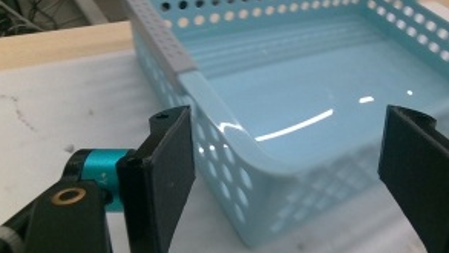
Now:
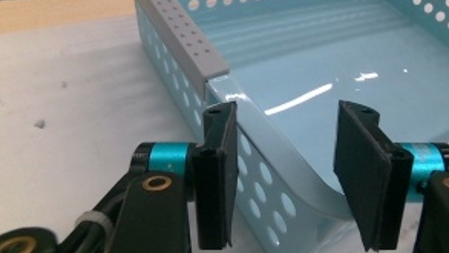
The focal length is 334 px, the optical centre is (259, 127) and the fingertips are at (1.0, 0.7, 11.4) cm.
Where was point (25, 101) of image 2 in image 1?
[55, 127]
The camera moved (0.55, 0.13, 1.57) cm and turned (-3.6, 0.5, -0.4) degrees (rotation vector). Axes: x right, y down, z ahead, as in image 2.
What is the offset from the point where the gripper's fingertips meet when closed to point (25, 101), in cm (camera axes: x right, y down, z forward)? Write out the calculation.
Same point in image 1: (55, 127)
Lens distortion: small
Corrected for the turn = (55, 127) rotated by (3.6, -0.5, 0.4) degrees = (51, 104)
Disparity in x = 51 - 25 = 26 px
Pixels from centre = 51 - 259 = -208 px
Depth = (focal length * move right - pixels from centre * move ahead) / disparity = (334 * 0.55 - (-208) * 1.57) / 26 = (183.7 - (-326.56)) / 26 = 510.26 / 26 = 19.6 cm
Right of the camera ~ -13.9 cm
Down from the camera ~ -1.5 cm
From the fingertips = (right, down, depth) - fingertips = (-13.9, -1.5, 19.6) - (1.0, 0.7, 11.4) = (-14.9, -2.2, 8.2) cm
Between the fingers? no
